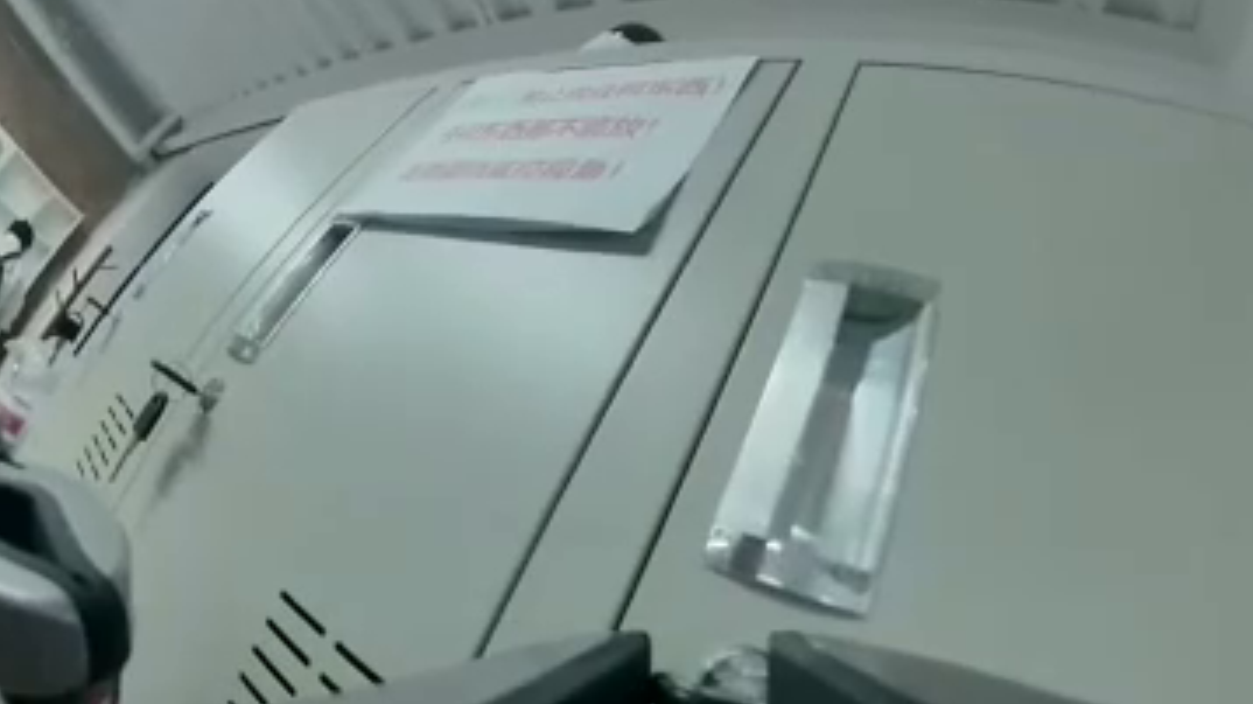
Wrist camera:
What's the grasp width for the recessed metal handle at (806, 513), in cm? The width across the recessed metal handle at (806, 513) works out to 4.1 centimetres.
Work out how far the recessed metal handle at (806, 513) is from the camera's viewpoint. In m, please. The z-distance from the camera to the recessed metal handle at (806, 513) is 0.127 metres.
